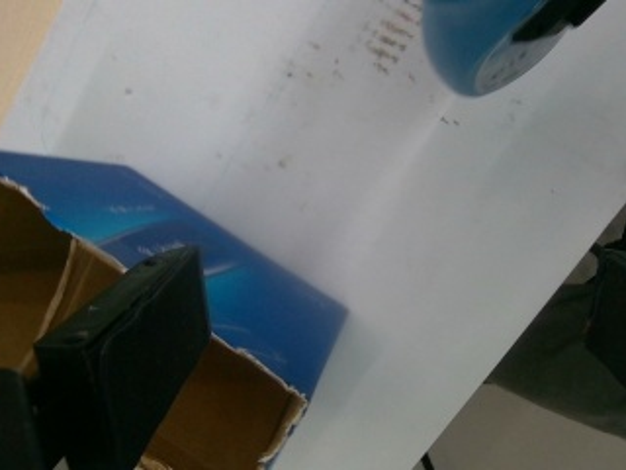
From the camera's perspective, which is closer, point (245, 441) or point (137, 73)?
point (245, 441)

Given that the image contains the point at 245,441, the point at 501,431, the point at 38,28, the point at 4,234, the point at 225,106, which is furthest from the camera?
the point at 501,431

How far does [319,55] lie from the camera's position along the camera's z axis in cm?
36.2

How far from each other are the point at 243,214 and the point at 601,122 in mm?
314

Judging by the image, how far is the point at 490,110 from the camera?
0.340 m

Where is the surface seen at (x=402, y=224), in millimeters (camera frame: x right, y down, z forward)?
(78, -9, 365)

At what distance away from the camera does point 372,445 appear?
1.284 feet

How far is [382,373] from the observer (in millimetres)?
382

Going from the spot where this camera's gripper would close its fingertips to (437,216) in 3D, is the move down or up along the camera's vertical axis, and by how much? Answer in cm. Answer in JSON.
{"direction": "up", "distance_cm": 2.3}

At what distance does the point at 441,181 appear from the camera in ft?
1.164

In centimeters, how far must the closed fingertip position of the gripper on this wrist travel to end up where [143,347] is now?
6.2

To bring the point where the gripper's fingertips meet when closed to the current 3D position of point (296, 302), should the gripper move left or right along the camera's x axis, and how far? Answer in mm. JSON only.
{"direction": "left", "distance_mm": 33}

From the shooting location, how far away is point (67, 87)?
41.0cm

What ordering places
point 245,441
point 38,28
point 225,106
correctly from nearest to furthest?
point 245,441, point 225,106, point 38,28

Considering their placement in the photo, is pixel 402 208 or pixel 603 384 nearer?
pixel 402 208

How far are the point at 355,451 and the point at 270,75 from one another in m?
0.352

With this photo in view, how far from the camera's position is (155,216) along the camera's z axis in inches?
13.04

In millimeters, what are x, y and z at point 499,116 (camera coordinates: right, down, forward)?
(156, -99, 339)

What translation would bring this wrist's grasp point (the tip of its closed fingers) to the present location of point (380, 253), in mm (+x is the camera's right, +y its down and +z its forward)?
(40, 10, 261)

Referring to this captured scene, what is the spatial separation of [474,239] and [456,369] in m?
0.117

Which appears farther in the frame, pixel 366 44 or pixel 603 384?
pixel 603 384

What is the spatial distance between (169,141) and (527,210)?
0.322 metres

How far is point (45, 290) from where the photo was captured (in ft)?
1.127

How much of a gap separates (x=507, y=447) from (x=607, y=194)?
888 millimetres

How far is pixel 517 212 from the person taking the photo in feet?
1.132

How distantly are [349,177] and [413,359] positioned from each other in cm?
17.3

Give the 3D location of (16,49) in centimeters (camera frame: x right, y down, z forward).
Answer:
(-28.0, -17.6, 42.5)
